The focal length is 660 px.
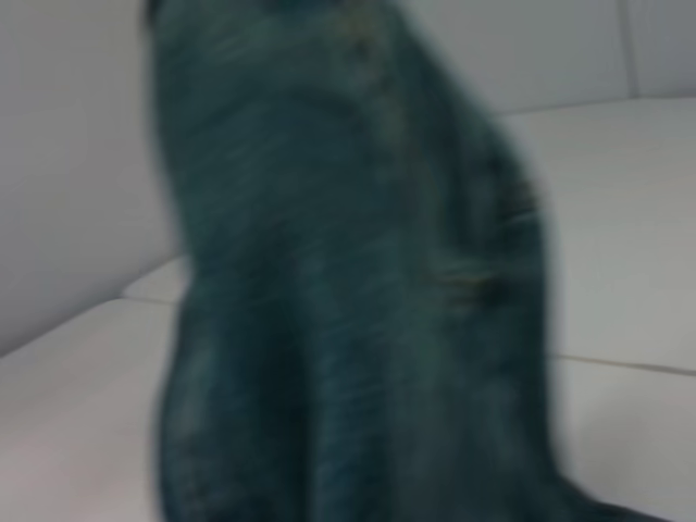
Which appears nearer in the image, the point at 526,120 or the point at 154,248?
the point at 154,248

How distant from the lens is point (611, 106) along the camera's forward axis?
0.93 metres

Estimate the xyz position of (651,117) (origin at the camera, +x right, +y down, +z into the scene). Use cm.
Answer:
(36.7, -17.9, 82.3)

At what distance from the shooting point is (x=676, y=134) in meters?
0.73

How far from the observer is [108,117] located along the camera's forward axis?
738 millimetres

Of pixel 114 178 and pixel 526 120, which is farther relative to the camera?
pixel 526 120

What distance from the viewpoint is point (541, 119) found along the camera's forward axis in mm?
977

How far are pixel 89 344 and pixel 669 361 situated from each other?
1.703ft

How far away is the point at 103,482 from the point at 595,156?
1.989 ft

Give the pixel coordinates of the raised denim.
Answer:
[349, 303]

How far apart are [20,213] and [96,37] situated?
0.21 m

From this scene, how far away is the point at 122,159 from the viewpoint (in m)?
0.75

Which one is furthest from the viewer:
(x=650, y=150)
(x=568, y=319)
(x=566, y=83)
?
(x=566, y=83)

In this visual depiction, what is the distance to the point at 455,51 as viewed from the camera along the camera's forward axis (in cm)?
97.6

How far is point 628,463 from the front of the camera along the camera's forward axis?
30.8cm

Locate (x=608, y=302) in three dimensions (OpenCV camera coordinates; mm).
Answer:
(171, 27, 447)

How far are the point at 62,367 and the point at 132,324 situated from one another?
7.7cm

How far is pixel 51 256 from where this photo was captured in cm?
70.9
